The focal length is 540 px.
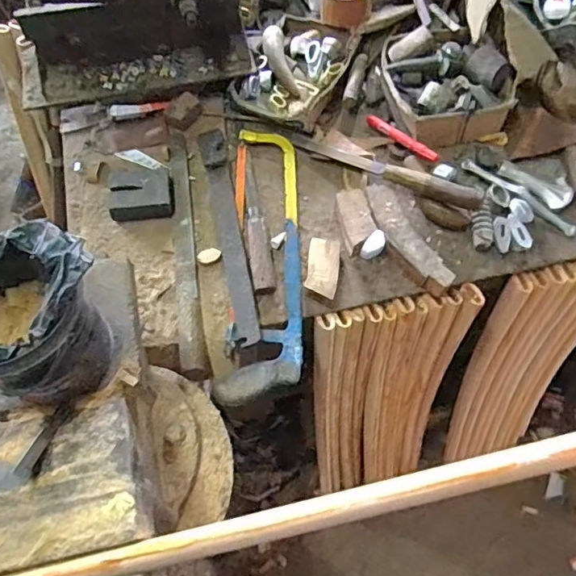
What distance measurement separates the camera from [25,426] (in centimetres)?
49.3

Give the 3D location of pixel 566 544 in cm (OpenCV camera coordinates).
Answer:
(64.1, 59.0, 129.2)

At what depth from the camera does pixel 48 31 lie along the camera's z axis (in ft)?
2.664

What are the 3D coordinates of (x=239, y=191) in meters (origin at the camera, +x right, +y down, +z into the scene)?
(-0.077, -0.150, 0.824)

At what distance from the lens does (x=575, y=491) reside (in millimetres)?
1299

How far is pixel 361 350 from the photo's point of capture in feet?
2.741

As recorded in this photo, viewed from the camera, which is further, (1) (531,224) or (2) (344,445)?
(2) (344,445)

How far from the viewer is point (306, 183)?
0.836m

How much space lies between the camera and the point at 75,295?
43.5 cm

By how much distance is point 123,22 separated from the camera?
32.11 inches

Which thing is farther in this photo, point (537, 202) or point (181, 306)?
point (537, 202)

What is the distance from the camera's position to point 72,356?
0.461m

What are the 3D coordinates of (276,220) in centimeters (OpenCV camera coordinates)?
(-1.9, -10.1, 79.8)

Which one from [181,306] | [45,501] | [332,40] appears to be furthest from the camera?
[332,40]

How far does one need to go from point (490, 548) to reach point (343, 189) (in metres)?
0.972

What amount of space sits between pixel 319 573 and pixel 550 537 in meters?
0.546

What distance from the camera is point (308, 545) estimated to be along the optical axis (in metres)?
1.289

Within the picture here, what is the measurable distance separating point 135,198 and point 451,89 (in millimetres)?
522

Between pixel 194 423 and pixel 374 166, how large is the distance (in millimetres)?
479

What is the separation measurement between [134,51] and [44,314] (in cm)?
59.1

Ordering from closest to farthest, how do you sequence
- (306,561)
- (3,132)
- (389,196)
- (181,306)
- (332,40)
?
(181,306) → (389,196) → (332,40) → (306,561) → (3,132)

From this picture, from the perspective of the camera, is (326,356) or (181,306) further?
(326,356)

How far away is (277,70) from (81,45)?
31.7 centimetres
